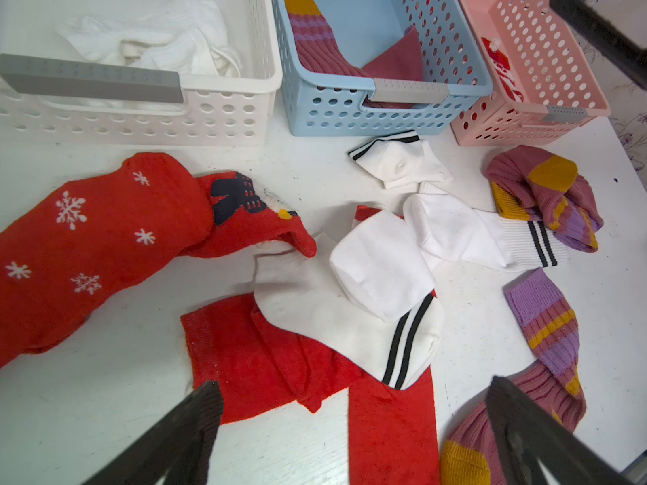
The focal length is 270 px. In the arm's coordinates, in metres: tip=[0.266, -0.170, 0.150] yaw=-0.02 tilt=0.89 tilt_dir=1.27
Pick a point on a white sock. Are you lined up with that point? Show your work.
White sock: pixel (343, 310)
Spot straight below the gripper: (301, 372)
Offset right in the picture ~ 0.031 m
Offset up in the picture ~ 0.044 m
Picture right, in the arm's axes = (cos(yaw), sin(yaw)) = (cos(-0.02), sin(-0.02)) = (1.000, -0.020)
Picture up, in the arm's axes = (-sin(yaw), cos(yaw)) = (0.020, 1.000)
Move = offset right * picture right + offset up * picture up = 0.031 * (1.000, -0.020) + 0.044 * (0.020, 1.000) = (0.032, 0.043) m
Goal = tip + move = (0.266, -0.170) + (0.032, 0.043) = (0.298, -0.127) m
Distance to move = sqrt(0.032**2 + 0.043**2) = 0.054 m
Lined up (within 0.02 m)? 0.054 >= 0.02, so no
